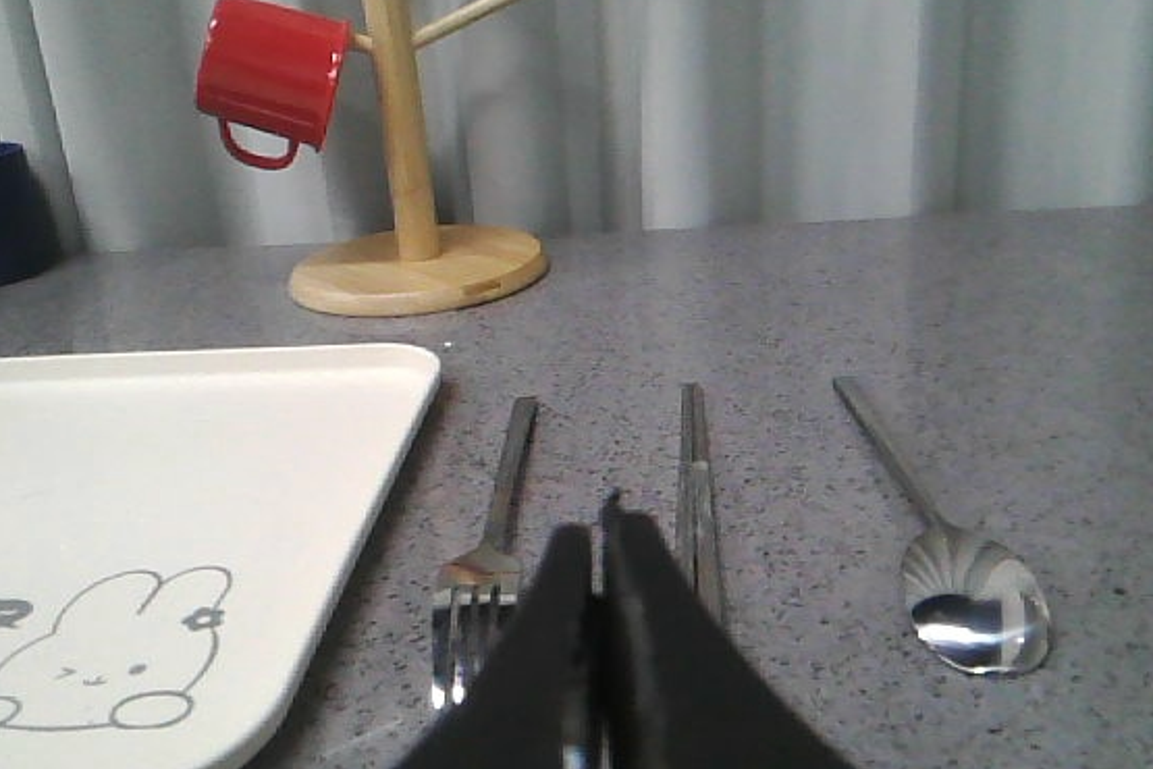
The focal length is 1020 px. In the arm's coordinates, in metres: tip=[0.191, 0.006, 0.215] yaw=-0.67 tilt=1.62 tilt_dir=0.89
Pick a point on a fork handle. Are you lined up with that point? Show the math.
Fork handle: at (497, 535)
Where the gripper would land if lowered straight down: below the picture
Gap right in the picture ≈ -0.042 m
Gap up in the picture ≈ 0.191 m
Picture right, in the arm's axes = (cos(yaw), sin(yaw)) = (cos(-0.67), sin(-0.67)) = (0.784, -0.621)
Picture up, in the arm's axes = (-sin(yaw), cos(yaw)) = (0.621, 0.784)
Move = gap right × picture right + gap up × picture up = -0.042 × (0.784, -0.621) + 0.191 × (0.621, 0.784) = (0.086, 0.176) m
Target = tip + move = (0.191, 0.006) + (0.086, 0.176) = (0.277, 0.182) m
Length of the move = √(0.086² + 0.176²) = 0.196 m
Lined up (within 0.02 m)? 0.196 ≥ 0.02, so no
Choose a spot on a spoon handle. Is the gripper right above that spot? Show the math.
Spoon handle: at (848, 389)
Where the gripper would land if lowered straight down: below the picture
Gap right in the picture ≈ 0.094 m
Gap up in the picture ≈ 0.286 m
Picture right, in the arm's axes = (cos(yaw), sin(yaw)) = (cos(-0.67), sin(-0.67)) = (0.784, -0.621)
Picture up, in the arm's axes = (-sin(yaw), cos(yaw)) = (0.621, 0.784)
Move = gap right × picture right + gap up × picture up = 0.094 × (0.784, -0.621) + 0.286 × (0.621, 0.784) = (0.251, 0.166) m
Target = tip + move = (0.191, 0.006) + (0.251, 0.166) = (0.442, 0.172) m
Length of the move = √(0.251² + 0.166²) = 0.301 m
Lined up (within 0.02 m)? 0.301 ≥ 0.02, so no
